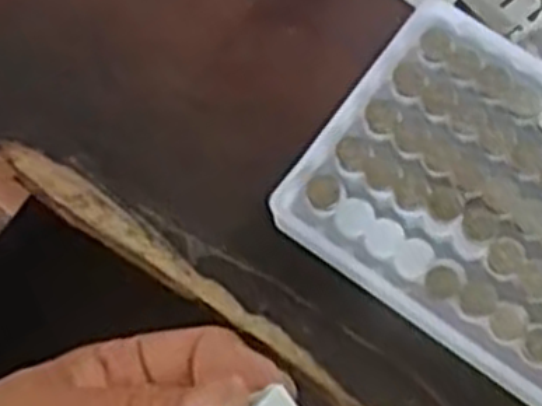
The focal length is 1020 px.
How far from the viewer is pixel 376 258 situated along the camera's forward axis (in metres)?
0.32

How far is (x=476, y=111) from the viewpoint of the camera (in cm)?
33.4

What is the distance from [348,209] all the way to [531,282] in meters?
0.06

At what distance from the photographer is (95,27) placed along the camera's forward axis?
37.1 cm

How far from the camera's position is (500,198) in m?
0.32

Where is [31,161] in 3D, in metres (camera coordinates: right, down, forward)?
(-0.082, -0.014, 0.355)

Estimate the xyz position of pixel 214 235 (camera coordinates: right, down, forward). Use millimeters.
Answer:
(-19, 11, 343)

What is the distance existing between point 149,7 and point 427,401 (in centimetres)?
17.0

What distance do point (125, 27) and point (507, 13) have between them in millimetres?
138

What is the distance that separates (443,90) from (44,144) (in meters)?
0.14

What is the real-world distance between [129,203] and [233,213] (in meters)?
0.04

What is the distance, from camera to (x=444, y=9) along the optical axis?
343mm

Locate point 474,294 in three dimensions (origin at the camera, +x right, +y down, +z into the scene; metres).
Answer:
(0.062, 0.028, 0.313)

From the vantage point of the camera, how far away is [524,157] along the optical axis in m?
0.33

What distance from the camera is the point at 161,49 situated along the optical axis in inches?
14.41

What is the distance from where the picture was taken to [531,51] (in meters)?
0.35

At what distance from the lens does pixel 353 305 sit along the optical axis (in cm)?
33.7
